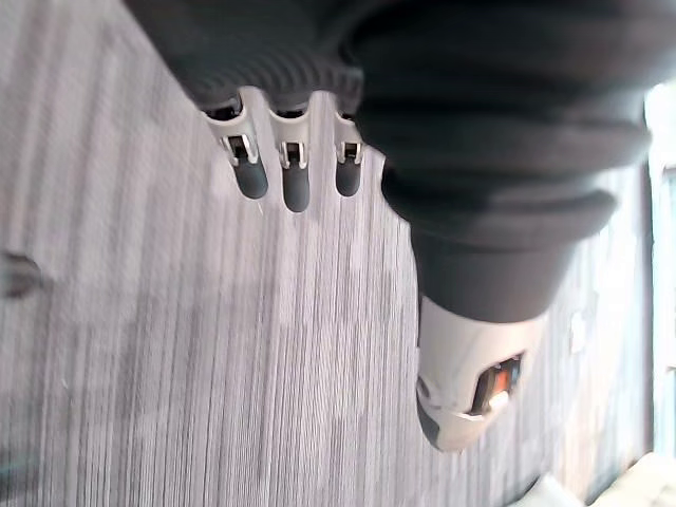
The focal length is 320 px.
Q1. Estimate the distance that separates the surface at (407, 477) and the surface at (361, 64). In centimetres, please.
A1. Just about 102.8 centimetres.

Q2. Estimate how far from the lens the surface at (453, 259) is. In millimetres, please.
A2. Approximately 70 millimetres.

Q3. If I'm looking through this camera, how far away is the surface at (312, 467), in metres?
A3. About 0.702 metres.

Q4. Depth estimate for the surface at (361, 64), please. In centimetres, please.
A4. Depth: 5.9 centimetres.

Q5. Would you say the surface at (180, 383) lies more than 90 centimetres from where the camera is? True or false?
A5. False

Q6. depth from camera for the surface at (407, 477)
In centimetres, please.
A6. Looks like 86.4 centimetres.

